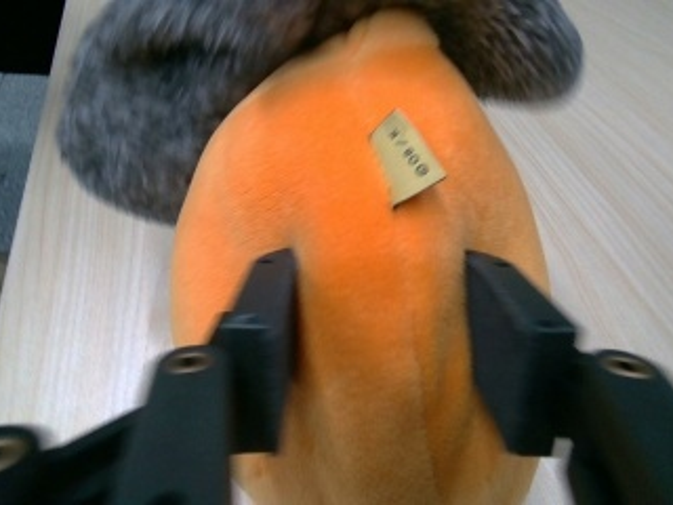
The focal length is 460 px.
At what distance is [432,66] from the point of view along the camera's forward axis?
113 millimetres

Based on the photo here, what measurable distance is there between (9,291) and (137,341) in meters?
0.07

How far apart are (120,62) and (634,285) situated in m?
0.24

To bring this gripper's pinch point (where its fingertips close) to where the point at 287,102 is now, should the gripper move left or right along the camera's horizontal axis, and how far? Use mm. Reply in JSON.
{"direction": "left", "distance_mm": 19}

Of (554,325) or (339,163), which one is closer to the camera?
(554,325)

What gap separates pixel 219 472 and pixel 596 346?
0.20 metres

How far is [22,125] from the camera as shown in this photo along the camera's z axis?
1.30 metres

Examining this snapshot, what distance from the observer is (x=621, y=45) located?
0.41 m

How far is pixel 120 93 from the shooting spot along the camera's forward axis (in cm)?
12.2

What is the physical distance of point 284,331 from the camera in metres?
0.08

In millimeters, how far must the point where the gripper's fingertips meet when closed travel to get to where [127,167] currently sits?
90

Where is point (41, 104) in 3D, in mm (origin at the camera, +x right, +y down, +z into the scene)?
(-898, -451, 1374)

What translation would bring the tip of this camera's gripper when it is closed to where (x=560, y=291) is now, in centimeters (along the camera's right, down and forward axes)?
(10.1, 1.2, 11.0)

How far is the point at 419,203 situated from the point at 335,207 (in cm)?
1.7

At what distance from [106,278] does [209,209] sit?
12.7 cm

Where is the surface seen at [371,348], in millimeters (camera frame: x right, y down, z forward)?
(6, 18, 86)

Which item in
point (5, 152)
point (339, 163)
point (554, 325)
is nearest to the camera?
point (554, 325)

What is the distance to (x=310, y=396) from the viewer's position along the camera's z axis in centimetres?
8.9

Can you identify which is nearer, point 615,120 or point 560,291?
point 560,291

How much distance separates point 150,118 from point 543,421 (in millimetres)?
127

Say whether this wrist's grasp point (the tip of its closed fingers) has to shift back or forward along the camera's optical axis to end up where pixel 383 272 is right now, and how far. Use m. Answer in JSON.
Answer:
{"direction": "back", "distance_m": 0.024}

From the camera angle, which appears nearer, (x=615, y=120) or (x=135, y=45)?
(x=135, y=45)

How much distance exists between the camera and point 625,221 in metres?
0.26

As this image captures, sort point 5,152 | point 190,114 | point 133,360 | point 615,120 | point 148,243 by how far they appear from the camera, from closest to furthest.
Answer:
1. point 190,114
2. point 133,360
3. point 148,243
4. point 615,120
5. point 5,152

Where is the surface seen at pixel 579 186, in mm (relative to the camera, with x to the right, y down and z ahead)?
(146, -40, 275)

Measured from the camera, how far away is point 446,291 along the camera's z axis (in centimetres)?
9.0

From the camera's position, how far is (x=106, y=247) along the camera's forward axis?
219mm
